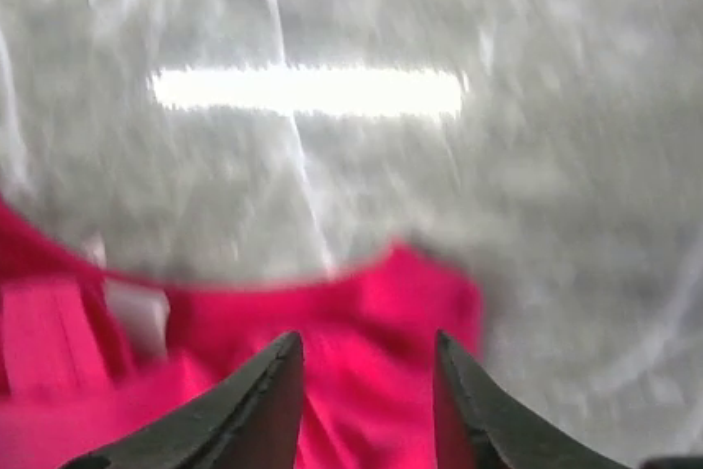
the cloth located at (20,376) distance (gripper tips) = 128mm
